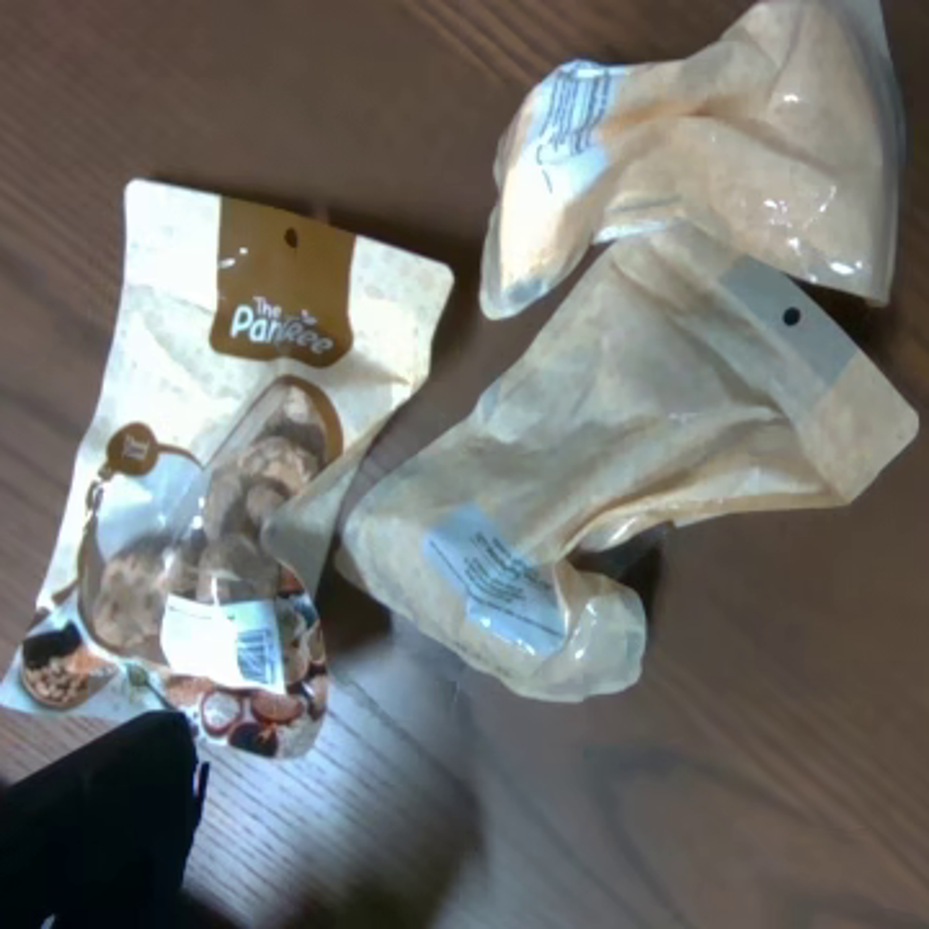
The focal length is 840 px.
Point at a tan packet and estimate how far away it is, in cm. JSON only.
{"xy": [692, 403], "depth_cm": 33.6}
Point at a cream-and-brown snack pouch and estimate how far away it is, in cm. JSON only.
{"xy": [279, 310], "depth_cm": 35.6}
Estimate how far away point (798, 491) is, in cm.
32.8
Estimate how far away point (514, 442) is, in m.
0.361
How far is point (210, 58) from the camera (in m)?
0.366
